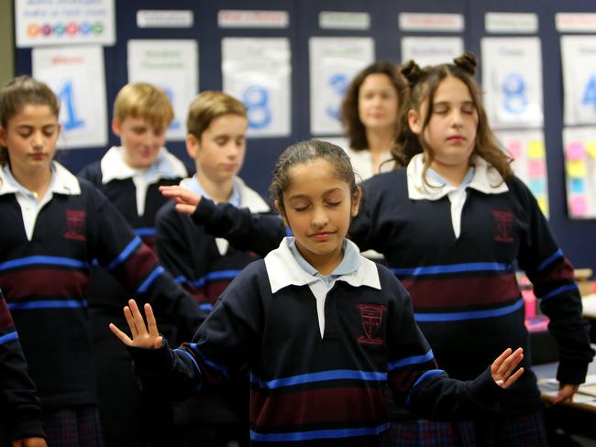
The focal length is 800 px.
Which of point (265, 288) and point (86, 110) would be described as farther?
point (86, 110)

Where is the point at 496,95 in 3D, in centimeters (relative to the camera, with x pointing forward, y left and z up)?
(491, -122, 79)

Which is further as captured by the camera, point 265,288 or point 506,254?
point 506,254

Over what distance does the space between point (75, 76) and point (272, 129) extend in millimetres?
1131

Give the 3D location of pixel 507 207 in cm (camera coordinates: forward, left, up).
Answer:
(238, -63, 5)

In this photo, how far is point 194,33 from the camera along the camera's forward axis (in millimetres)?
4477

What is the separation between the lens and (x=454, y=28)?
4.85 metres

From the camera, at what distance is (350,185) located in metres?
1.86

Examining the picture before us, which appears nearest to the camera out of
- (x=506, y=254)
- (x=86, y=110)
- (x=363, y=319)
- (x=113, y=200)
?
(x=363, y=319)

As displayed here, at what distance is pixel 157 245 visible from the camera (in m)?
2.94

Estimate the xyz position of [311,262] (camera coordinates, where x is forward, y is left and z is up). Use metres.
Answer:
(1.86, -0.03, -0.09)

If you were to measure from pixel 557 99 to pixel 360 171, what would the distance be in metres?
2.16

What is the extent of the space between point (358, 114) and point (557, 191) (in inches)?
74.0

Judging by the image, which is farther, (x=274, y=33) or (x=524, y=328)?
(x=274, y=33)

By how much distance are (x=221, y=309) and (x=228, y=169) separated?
1318 millimetres

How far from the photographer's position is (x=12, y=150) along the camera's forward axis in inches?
101

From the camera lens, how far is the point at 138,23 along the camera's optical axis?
4402 mm

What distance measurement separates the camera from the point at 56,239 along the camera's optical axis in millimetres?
2488

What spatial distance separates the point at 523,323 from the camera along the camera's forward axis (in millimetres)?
2361

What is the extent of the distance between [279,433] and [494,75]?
3651 millimetres

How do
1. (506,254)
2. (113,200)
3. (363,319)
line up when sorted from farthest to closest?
(113,200), (506,254), (363,319)

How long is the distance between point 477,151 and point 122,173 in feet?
5.29

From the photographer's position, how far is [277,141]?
4.64m
